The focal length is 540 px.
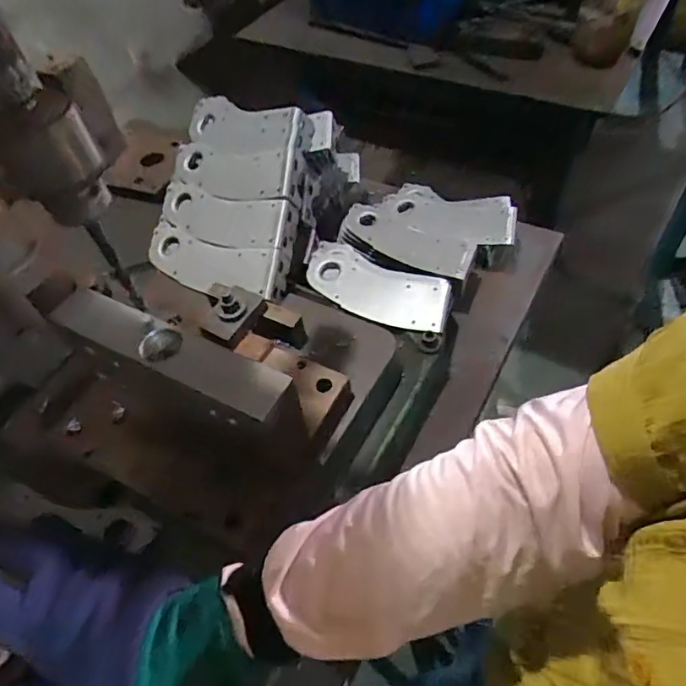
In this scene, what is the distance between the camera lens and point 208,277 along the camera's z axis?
60.4 centimetres

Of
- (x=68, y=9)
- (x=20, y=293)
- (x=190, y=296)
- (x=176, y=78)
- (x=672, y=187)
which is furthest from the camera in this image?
(x=672, y=187)

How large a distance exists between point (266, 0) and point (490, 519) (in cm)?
194.9

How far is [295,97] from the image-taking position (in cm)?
139.0

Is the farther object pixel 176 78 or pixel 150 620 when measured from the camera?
pixel 176 78

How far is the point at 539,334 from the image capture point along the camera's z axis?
1603mm

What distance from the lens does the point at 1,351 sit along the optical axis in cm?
55.5

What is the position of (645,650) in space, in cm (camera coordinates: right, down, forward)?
(13.5, 13.8, 23.9)

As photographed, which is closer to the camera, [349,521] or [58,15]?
[349,521]

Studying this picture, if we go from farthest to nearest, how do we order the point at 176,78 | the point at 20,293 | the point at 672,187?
the point at 672,187, the point at 176,78, the point at 20,293

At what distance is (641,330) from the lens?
1.597 meters

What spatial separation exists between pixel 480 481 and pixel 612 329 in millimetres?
1485

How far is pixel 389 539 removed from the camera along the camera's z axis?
0.309m

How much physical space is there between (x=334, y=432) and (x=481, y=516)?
0.654 ft

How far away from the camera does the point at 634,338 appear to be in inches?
62.34

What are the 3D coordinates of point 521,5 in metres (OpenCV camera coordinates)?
(0.344, -0.650, 1.031)

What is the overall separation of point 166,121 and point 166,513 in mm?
1363

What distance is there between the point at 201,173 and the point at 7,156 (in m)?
0.381

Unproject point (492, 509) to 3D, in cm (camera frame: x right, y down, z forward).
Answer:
(8.4, 9.4, 30.1)

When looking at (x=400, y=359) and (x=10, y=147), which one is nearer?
(x=10, y=147)

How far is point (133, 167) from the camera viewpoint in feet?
2.729

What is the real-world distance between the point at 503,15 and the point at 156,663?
1148mm

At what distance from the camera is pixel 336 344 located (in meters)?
0.539
